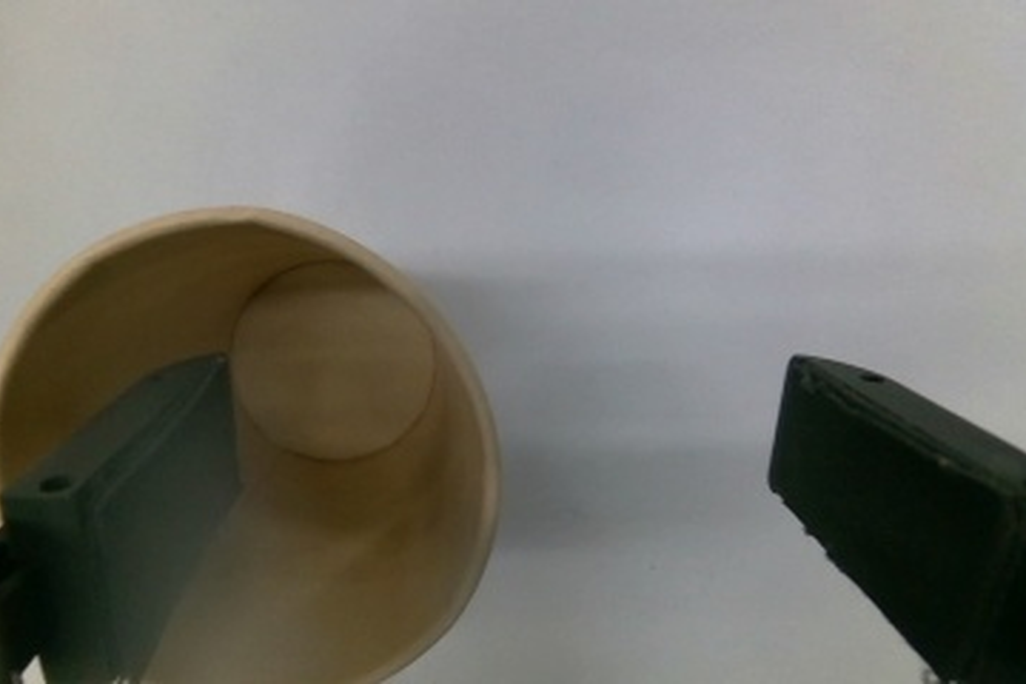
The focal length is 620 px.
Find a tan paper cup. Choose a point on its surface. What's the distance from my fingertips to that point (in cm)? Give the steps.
Where the fingertips would meet: at (495, 377), depth ≈ 11.2 cm
Tan paper cup: at (332, 588), depth ≈ 11.7 cm
Forward = object depth - fingertip depth = 11.7 - 11.2 = 0.5 cm
Right of the fingertips ≈ -3.1 cm
Down from the fingertips ≈ 4.0 cm
Distance = √(forward² + right² + down²) = √(0.5² + (-3.1)² + 4.0²) = 5.1 cm
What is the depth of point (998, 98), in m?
0.158
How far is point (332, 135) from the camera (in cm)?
15.9
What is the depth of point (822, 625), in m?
0.183
